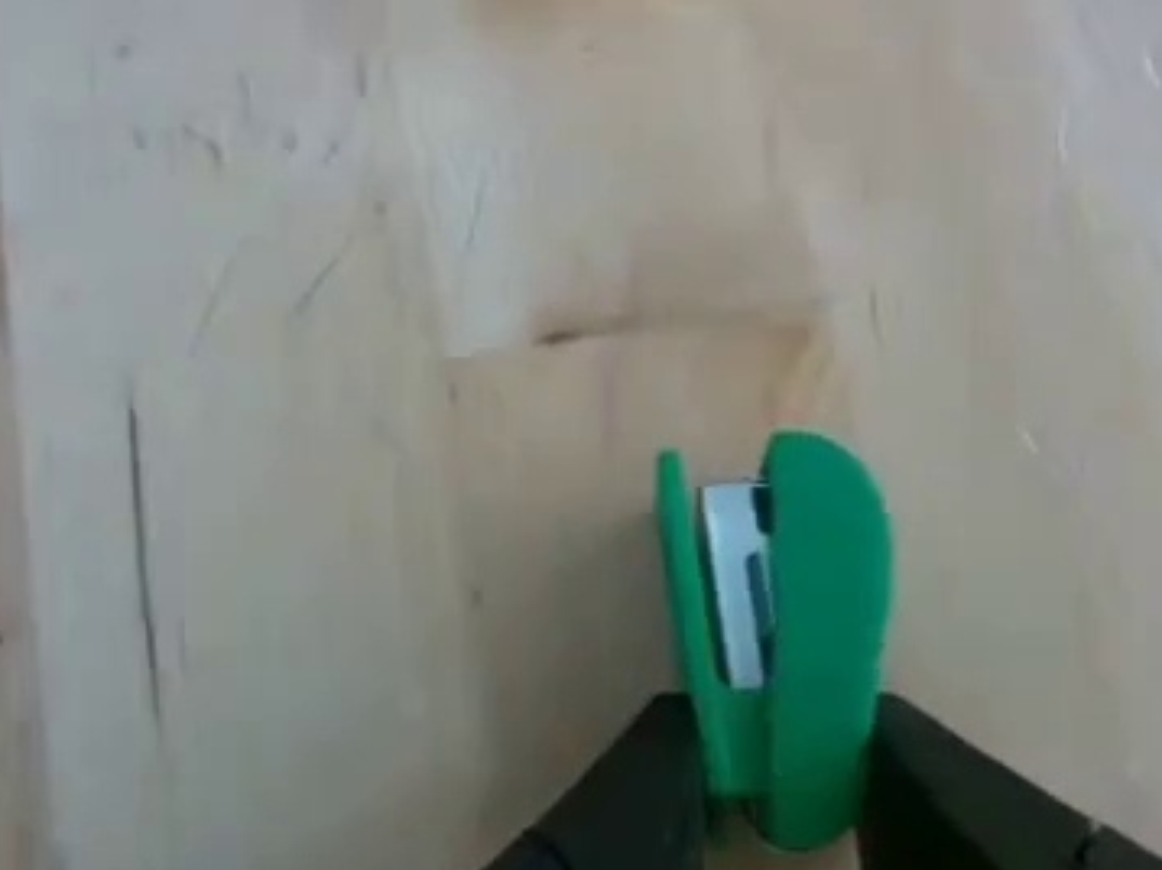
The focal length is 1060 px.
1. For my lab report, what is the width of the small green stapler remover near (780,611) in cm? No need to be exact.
2
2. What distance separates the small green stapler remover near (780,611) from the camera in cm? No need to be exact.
10
